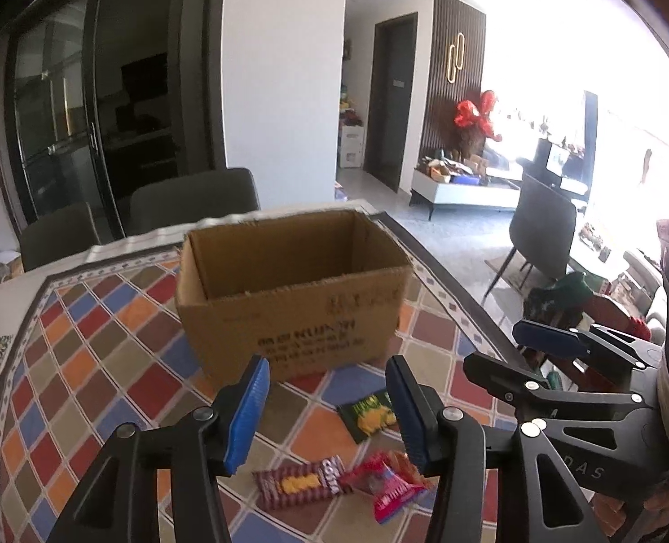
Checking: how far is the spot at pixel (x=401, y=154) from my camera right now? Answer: 2.85 m
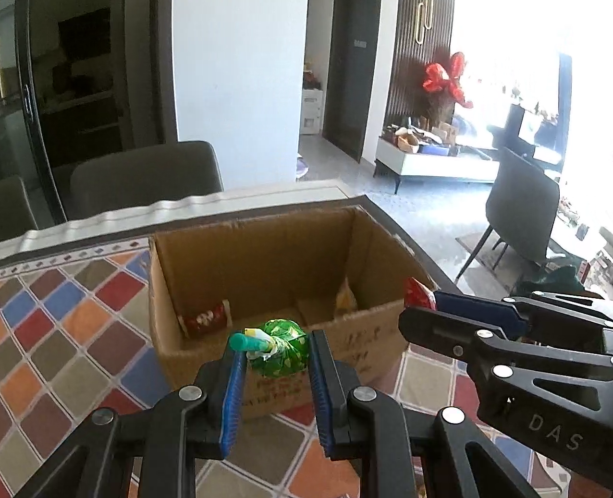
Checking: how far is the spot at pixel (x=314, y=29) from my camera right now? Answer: 2.97 m
